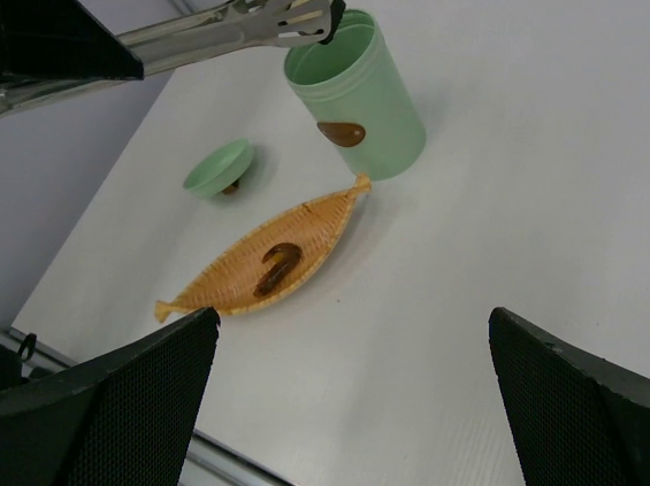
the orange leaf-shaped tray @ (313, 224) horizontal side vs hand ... left
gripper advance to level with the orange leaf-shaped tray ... 284mm
